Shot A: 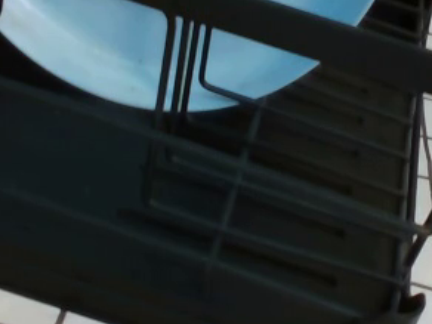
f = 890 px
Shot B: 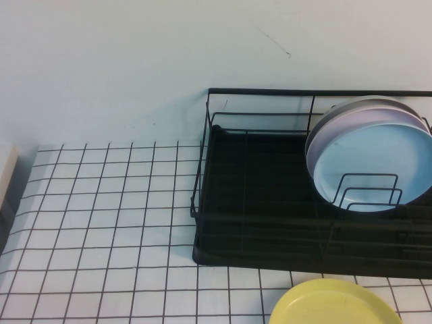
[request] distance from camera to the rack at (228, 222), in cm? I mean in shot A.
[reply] 37.4 cm
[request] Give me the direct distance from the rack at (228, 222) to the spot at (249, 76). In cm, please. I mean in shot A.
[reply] 7.5 cm
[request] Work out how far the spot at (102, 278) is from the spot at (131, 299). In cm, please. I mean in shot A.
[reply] 1.3 cm
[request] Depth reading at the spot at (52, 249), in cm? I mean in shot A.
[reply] 32.8 cm
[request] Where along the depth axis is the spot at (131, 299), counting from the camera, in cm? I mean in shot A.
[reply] 32.9 cm
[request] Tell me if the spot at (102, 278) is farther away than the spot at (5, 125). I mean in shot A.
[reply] no
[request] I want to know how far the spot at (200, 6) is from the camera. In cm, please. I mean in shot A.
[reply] 23.2 cm
